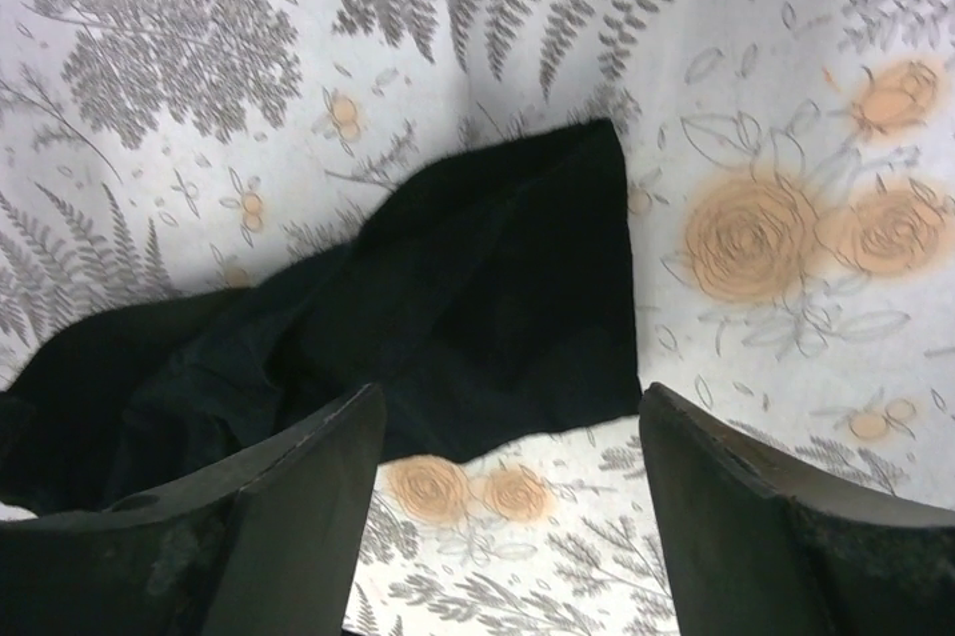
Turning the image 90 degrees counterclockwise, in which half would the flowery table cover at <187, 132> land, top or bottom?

Bottom.

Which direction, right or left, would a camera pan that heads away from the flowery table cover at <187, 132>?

Right.

